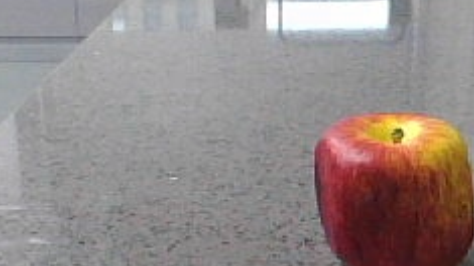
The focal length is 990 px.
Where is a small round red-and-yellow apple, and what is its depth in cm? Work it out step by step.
Pixel: (394, 172)
Edge pixels: (317, 198), (472, 198)
Span in the image = 472 − 317 = 155 px
True span ≈ 6.6 cm
Depth = focal length × true span ÷ span in the image = 990 × 6.6 ÷ 155 = 42.2 cm
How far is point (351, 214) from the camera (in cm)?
41.4
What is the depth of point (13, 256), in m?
0.47
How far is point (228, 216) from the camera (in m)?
0.51
